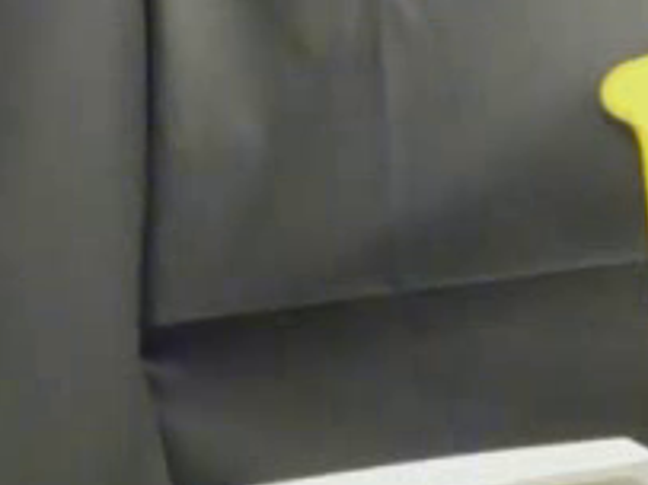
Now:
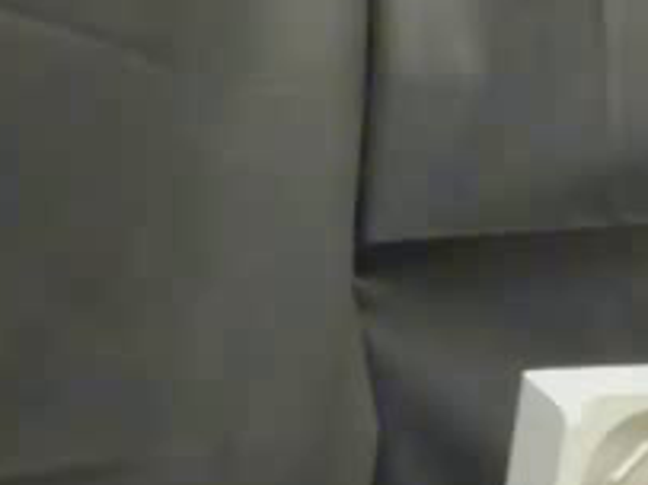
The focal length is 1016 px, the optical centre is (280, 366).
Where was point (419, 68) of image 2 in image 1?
[199, 141]
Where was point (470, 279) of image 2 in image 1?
[259, 357]
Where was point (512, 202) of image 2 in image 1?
[294, 272]
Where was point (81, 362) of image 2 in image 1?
out of view
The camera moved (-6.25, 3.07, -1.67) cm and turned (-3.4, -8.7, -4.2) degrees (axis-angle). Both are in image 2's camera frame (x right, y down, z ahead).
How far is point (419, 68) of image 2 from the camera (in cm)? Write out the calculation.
Match in image 1: (199, 141)
Lens distortion: too large to triangulate
Depth ≈ 111.8 cm
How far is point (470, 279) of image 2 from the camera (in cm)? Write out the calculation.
Match in image 1: (259, 357)
Lens distortion: too large to triangulate
Depth ≈ 105.8 cm
